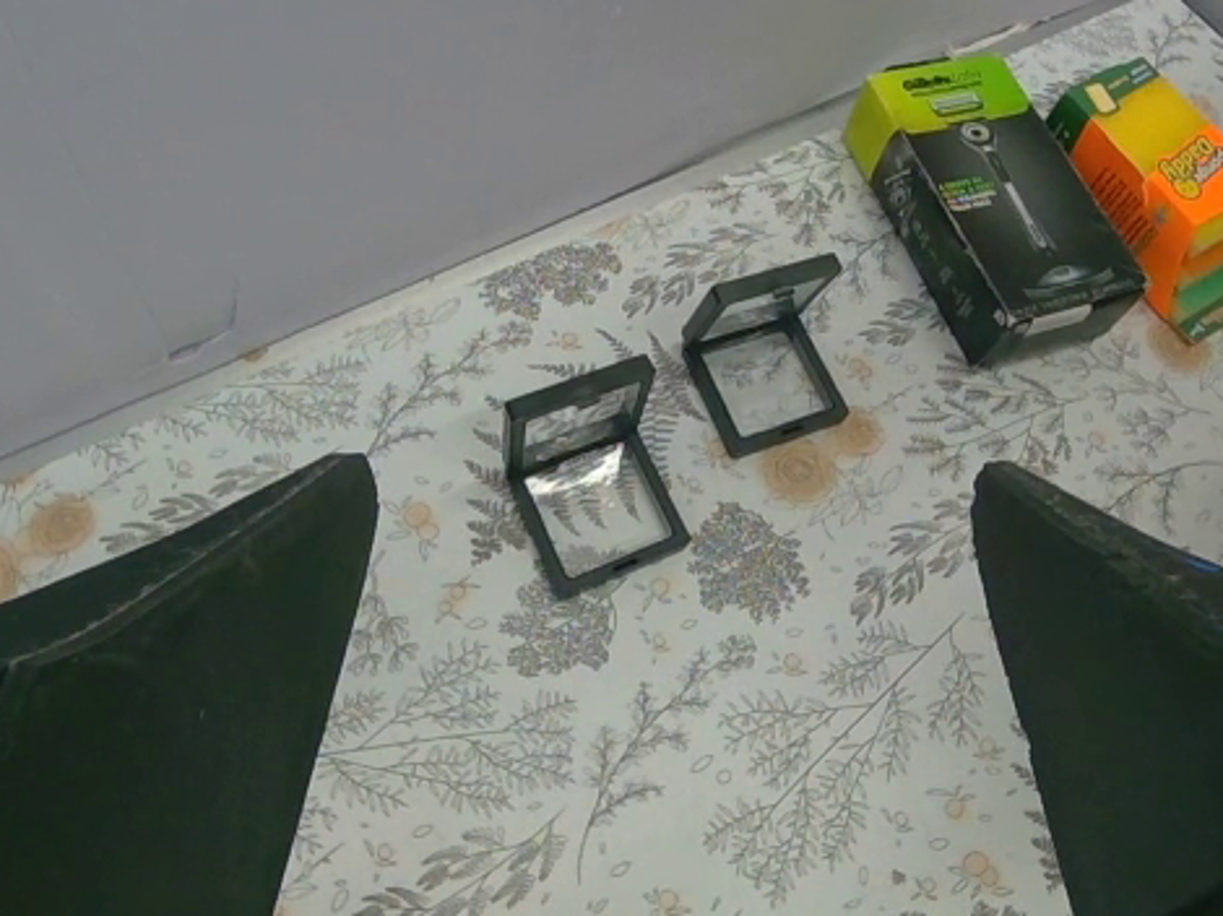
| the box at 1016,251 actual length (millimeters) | 163 |
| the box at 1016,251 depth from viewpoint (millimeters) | 489 |
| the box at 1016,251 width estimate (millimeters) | 89 |
